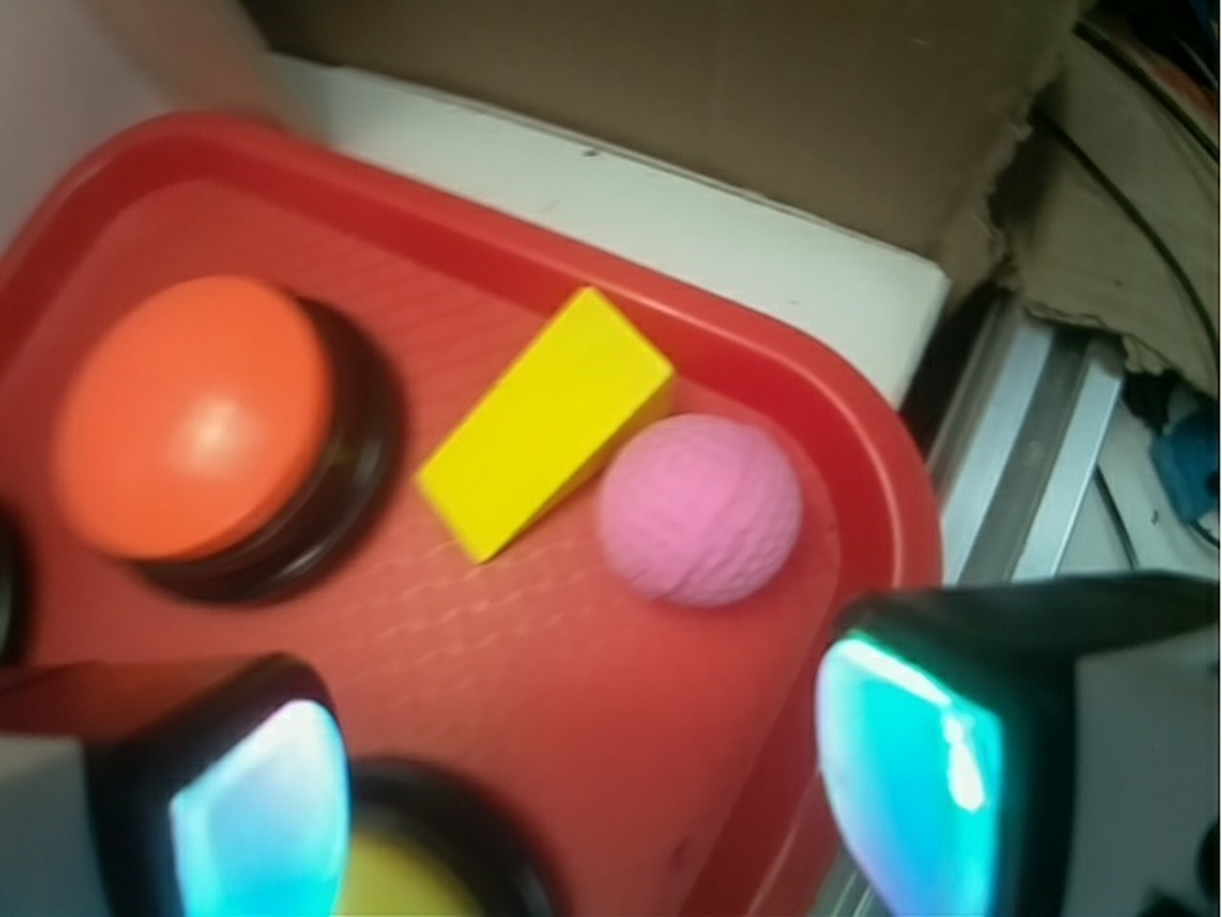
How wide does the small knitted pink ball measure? About 3.8 centimetres across.
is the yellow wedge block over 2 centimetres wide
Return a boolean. True
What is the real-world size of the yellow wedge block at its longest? close to 6.4 centimetres
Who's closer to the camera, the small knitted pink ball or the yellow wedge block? The closer one is the small knitted pink ball.
